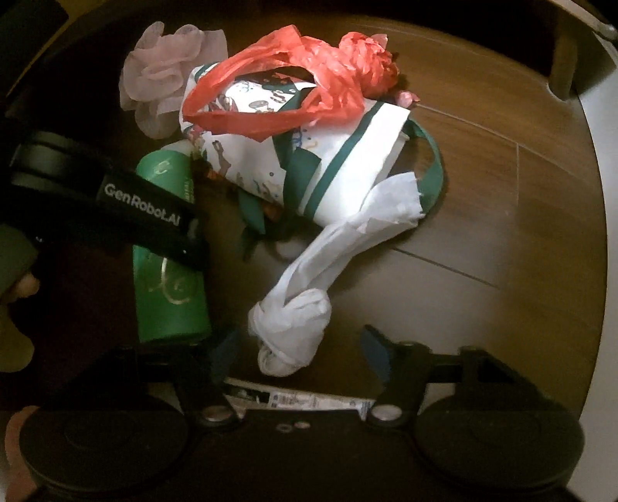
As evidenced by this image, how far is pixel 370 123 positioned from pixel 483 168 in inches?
4.48

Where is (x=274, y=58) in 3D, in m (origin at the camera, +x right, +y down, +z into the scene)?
(-0.016, -0.144, 0.157)

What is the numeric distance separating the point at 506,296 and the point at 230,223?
21.5 cm

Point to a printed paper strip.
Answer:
(294, 402)

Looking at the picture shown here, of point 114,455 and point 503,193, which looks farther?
point 503,193

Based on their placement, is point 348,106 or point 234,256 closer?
point 348,106

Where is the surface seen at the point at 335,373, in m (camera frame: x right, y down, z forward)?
(0.025, 0.069, 0.176)

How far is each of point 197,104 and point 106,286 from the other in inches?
7.40

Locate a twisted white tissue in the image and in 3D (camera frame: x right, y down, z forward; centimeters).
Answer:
(294, 321), at (-0.2, 2.7, 14.3)

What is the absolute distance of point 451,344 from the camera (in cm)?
16.6

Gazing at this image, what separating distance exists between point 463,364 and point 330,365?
0.360 feet

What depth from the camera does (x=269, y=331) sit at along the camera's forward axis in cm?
14.5

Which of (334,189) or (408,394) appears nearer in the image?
(408,394)

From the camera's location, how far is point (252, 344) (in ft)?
0.617

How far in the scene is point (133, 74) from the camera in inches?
6.81

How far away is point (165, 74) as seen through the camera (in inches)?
7.24

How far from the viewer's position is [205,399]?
0.062m

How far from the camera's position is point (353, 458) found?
44mm

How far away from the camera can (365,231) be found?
6.08 inches
